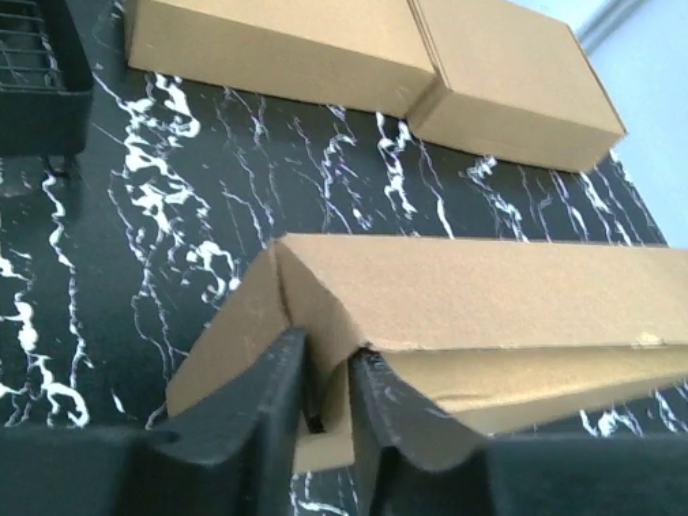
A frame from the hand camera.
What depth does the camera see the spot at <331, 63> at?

453 millimetres

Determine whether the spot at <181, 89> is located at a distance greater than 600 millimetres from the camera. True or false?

False

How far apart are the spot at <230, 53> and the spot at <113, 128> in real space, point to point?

110 millimetres

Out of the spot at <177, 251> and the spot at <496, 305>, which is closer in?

The spot at <496, 305>

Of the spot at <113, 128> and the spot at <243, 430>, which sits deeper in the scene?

The spot at <113, 128>

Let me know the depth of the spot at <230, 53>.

419 millimetres

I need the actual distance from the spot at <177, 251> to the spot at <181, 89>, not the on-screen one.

150 millimetres

